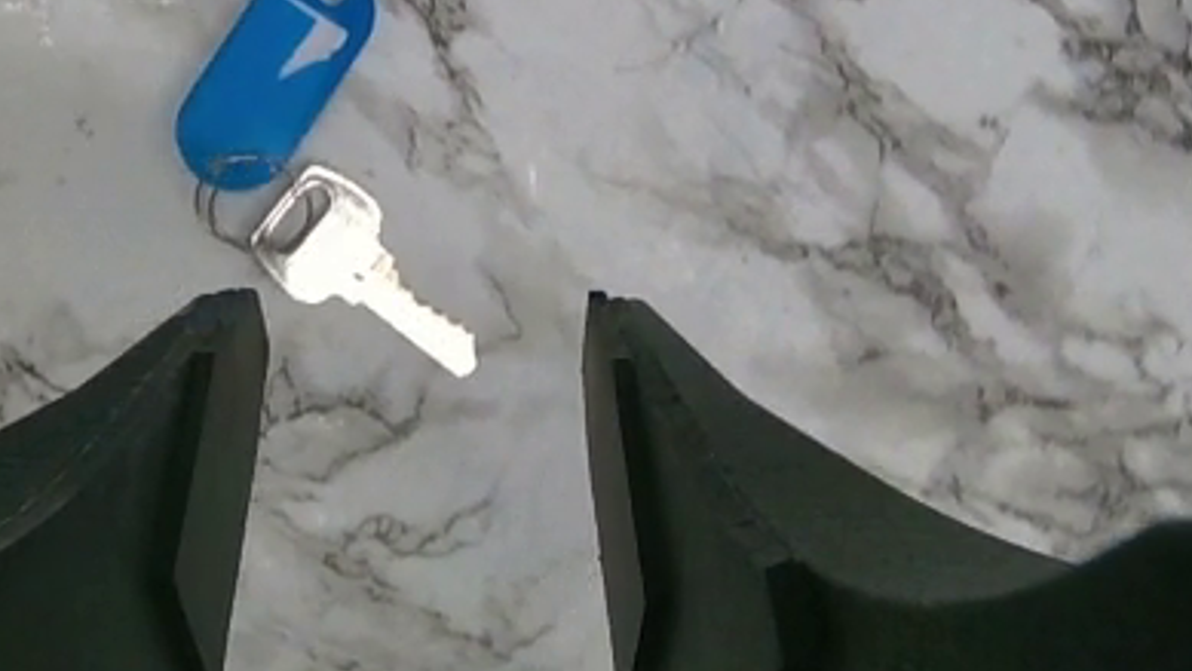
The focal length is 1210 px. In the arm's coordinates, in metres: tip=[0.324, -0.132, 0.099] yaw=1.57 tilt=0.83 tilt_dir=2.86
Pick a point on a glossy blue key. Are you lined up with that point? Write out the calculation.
Glossy blue key: at (252, 105)
Where the gripper would land, going straight down: (311, 236)
Error right in the image ≈ -0.011 m
Error up in the image ≈ 0.025 m
Image right, in the arm's axes = (cos(yaw), sin(yaw)) = (cos(1.57), sin(1.57)) = (0.001, 1.000)
Image up, in the arm's axes = (-sin(yaw), cos(yaw)) = (-1.000, 0.001)
Move = error right × image right + error up × image up = -0.011 × (0.001, 1.000) + 0.025 × (-1.000, 0.001) = (-0.025, -0.011) m
New position = tip + move = (0.324, -0.132) + (-0.025, -0.011) = (0.299, -0.143) m
Length of the move = √((-0.025)² + (-0.011)²) = 0.027 m
Lined up (within 0.02 m)? 0.027 ≥ 0.02, so no
